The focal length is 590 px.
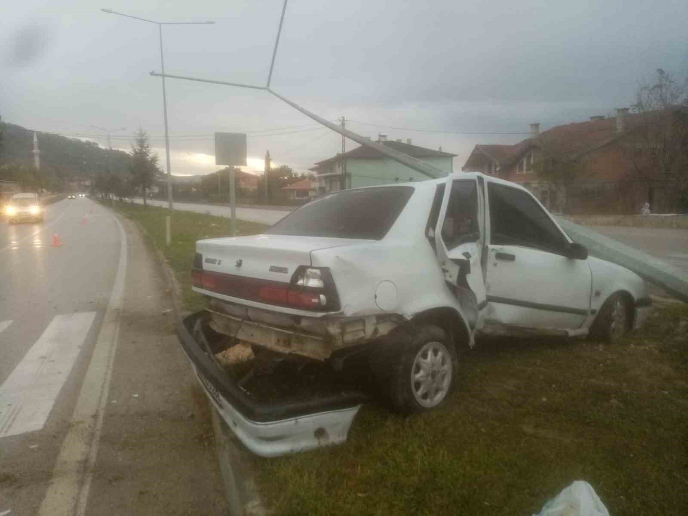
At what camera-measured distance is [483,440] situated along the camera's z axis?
381 centimetres

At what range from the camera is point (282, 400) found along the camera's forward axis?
4.50 m

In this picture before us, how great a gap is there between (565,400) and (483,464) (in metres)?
1.35

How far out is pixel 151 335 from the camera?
23.4ft

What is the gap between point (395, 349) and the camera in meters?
3.89

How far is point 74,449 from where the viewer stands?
4000 mm

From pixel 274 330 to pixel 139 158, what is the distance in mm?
45093

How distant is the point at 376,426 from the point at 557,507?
1.54 m

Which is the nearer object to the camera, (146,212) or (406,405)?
(406,405)

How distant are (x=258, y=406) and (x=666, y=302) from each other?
725 centimetres

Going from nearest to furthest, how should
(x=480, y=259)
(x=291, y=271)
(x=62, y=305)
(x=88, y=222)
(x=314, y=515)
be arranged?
(x=314, y=515) → (x=291, y=271) → (x=480, y=259) → (x=62, y=305) → (x=88, y=222)

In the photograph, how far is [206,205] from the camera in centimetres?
7006

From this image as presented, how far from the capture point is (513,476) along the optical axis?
11.1ft

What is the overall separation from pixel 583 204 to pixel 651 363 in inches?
1374

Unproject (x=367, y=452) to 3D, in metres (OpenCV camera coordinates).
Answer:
(0.15, 1.21, 3.67)

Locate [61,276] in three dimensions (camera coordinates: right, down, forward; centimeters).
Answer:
(-565, 37, 1183)

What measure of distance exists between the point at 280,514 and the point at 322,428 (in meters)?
0.66

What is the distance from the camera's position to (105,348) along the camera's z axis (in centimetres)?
652

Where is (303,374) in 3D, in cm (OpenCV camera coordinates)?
(-34, 98, 496)

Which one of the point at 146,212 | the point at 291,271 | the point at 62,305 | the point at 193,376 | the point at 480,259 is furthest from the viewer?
the point at 146,212

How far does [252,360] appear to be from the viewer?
5520 millimetres

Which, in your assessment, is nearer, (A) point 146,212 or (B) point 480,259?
(B) point 480,259
